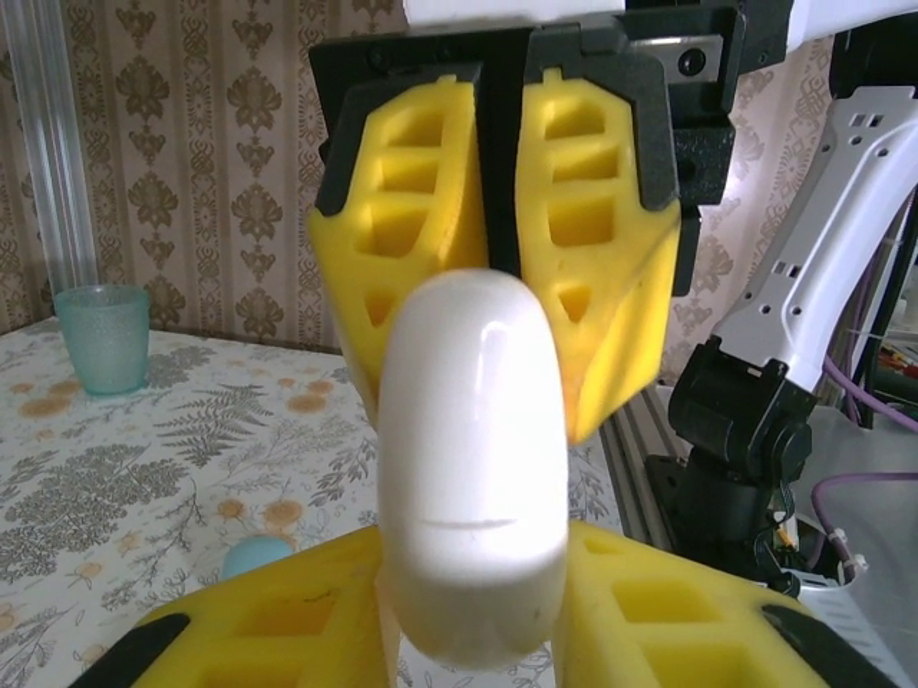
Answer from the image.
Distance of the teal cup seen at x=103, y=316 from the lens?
51.8 cm.

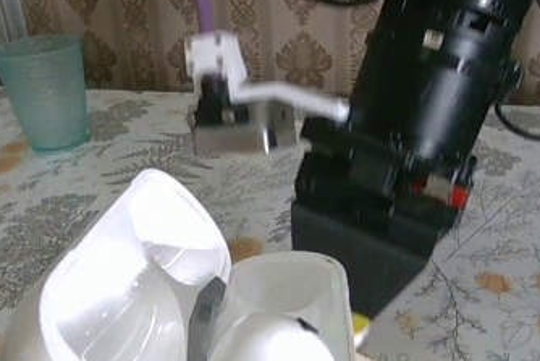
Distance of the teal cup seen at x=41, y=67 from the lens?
56.0 cm.

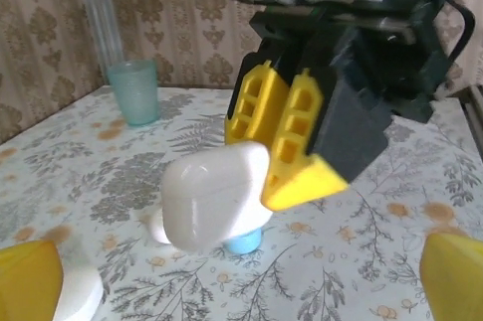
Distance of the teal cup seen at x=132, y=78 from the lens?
61.2 cm.

